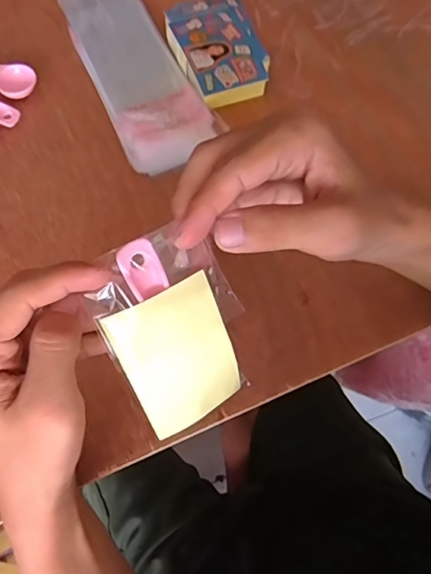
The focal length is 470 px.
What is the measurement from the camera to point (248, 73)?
16.87 inches

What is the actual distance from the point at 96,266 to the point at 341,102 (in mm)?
342

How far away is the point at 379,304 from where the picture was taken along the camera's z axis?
368 mm

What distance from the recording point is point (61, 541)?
223mm

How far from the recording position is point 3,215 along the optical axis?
379 millimetres

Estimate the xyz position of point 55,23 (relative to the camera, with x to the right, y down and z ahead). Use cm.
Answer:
(-16.5, -26.8, 49.0)

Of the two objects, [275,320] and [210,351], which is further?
[275,320]

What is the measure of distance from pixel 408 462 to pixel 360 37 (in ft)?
3.64

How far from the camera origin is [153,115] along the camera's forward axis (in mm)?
432

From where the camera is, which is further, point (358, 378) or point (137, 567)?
point (358, 378)

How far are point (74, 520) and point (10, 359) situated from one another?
0.10 meters

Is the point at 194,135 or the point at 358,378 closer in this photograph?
the point at 194,135

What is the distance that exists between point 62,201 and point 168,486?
0.33m

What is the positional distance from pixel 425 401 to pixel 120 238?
44.0 cm

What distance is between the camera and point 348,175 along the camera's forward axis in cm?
23.2

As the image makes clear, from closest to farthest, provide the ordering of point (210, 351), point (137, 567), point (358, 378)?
point (210, 351)
point (137, 567)
point (358, 378)

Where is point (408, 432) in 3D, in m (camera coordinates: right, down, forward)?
(0.509, 0.391, 1.293)

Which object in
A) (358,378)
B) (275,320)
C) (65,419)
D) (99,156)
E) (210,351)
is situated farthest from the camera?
(358,378)

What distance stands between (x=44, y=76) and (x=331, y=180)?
0.35 m

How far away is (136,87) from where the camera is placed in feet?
1.46

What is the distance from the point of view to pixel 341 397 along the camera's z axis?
0.63 m

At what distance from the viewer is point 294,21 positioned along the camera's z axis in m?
0.51

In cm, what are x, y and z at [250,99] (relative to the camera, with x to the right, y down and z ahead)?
(3.0, -17.4, 46.3)
